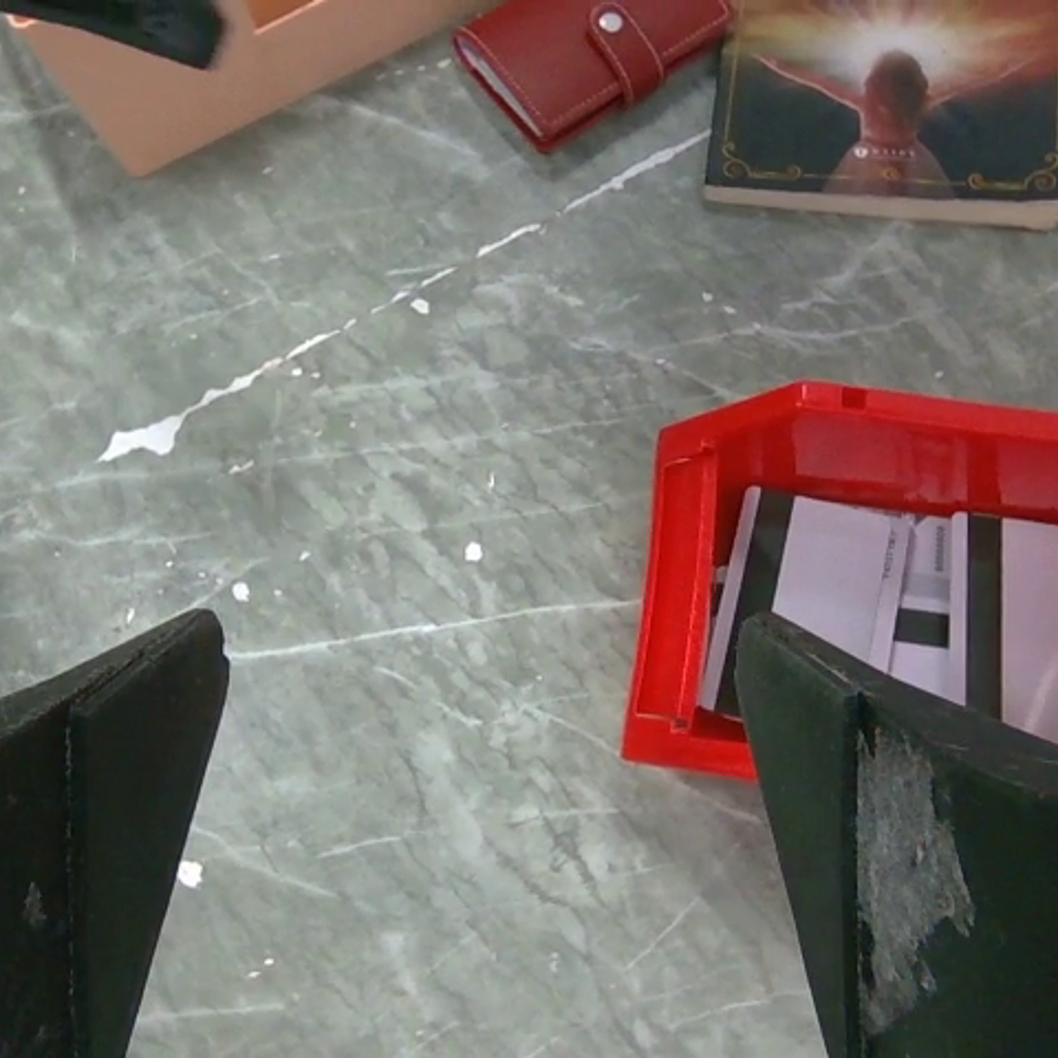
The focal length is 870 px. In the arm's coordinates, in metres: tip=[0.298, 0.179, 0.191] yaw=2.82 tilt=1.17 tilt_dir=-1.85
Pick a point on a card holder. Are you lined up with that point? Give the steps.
Card holder: pixel (563, 65)
Where the gripper would land if it went straight down: (548, 703)
Gap right in the image ≈ 0.008 m
Gap up in the image ≈ 0.270 m
Image right, in the arm's axes = (cos(yaw), sin(yaw)) = (cos(2.82), sin(2.82)) = (-0.949, 0.316)
Image up, in the arm's axes = (-sin(yaw), cos(yaw)) = (-0.316, -0.949)
Move = gap right × image right + gap up × image up = 0.008 × (-0.949, 0.316) + 0.270 × (-0.316, -0.949) = (-0.093, -0.254) m
New position = tip + move = (0.298, 0.179) + (-0.093, -0.254) = (0.205, -0.075) m
Length of the move = √((-0.093)² + (-0.254)²) = 0.270 m
Lined up (within 0.02 m)? 0.270 ≥ 0.02, so no
